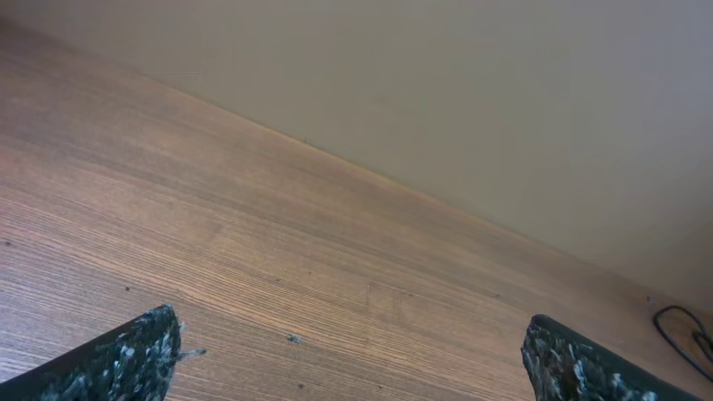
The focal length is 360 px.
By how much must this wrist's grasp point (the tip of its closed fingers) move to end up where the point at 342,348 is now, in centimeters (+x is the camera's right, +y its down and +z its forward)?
(-1.1, 9.0, 20.8)

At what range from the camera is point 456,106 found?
577mm

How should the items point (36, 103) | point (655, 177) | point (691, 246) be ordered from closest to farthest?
1. point (36, 103)
2. point (655, 177)
3. point (691, 246)

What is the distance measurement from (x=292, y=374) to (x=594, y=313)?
0.50 meters

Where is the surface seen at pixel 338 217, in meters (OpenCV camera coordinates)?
(-0.025, 0.021, 0.466)

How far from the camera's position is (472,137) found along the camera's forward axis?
60.1cm

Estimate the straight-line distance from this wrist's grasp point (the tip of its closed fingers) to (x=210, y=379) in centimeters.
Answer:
19.2

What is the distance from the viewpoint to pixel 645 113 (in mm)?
568

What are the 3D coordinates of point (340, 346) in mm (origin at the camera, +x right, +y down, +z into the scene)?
(-14, 122, 303)

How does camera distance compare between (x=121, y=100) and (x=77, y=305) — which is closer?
(x=77, y=305)

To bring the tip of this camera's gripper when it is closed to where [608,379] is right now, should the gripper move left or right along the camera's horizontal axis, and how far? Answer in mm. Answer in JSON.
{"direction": "right", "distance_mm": 47}

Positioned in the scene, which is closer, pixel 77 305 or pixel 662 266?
pixel 77 305

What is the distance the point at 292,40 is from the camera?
539 mm

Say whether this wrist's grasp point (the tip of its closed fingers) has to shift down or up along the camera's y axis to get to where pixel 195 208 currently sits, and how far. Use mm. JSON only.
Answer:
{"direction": "up", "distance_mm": 26}

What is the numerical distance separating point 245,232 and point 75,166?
17.1 cm

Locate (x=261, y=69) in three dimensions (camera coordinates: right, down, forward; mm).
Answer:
(-150, -206, 562)

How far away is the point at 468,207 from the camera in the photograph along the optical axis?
0.67 meters

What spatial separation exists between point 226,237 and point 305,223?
0.10 metres

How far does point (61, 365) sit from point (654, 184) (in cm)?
80.6

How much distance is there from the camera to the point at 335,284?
36.3 centimetres

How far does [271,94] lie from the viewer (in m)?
0.58

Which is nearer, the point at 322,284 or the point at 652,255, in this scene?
the point at 322,284

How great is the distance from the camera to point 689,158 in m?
0.60

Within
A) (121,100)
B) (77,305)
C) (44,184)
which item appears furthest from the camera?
(121,100)

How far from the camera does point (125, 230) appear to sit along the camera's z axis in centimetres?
30.7

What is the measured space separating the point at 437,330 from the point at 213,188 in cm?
28.7

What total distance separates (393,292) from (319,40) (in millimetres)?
382
